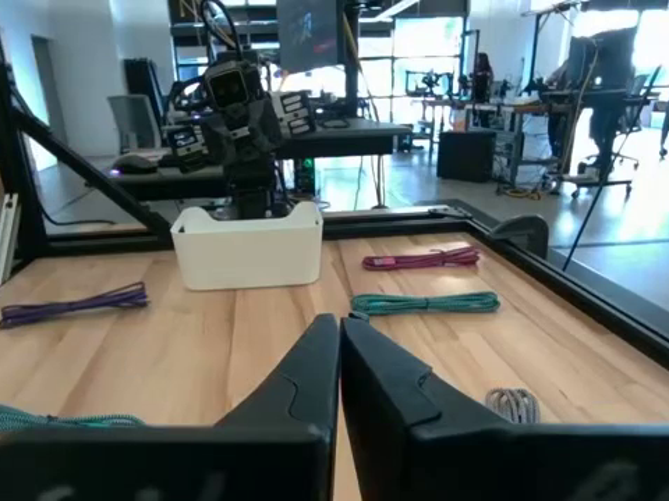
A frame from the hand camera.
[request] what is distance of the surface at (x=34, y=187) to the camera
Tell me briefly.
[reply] Around 672 millimetres.
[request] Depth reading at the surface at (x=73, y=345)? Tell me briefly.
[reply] 450 millimetres from the camera.
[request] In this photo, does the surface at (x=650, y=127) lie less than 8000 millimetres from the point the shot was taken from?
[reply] Yes
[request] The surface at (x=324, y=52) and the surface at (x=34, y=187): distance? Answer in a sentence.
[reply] My estimate is 693 millimetres.
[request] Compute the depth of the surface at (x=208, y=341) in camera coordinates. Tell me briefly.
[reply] Roughly 462 millimetres from the viewpoint.
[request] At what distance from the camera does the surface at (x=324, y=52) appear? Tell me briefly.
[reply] Close to 1057 millimetres.
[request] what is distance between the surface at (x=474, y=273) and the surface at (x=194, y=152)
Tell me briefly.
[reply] Best guess: 402 millimetres.
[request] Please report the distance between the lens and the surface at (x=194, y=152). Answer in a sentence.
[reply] I'd say 556 millimetres.
